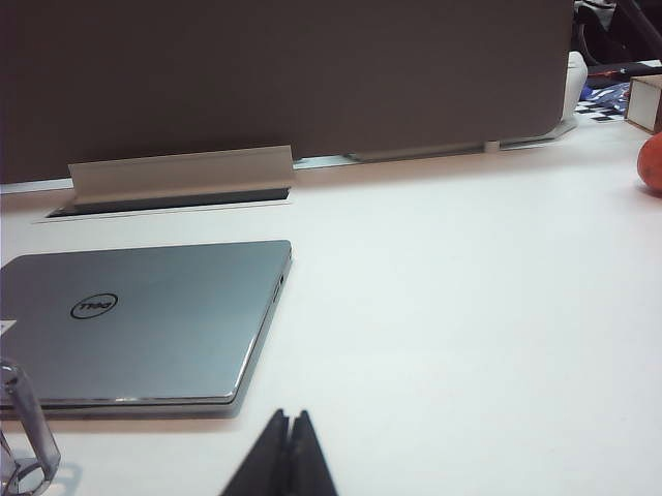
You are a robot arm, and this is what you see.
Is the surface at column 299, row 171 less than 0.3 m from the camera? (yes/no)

no

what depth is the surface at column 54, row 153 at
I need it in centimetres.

Estimated at 78.9 cm.

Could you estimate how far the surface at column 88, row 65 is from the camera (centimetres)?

70.8 cm from the camera.

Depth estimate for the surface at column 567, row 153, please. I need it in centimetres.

71.5 cm.

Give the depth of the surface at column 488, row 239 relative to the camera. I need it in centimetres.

50.2 cm or so.

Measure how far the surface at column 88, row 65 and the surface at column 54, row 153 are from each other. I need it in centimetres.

Approximately 17.2 cm.

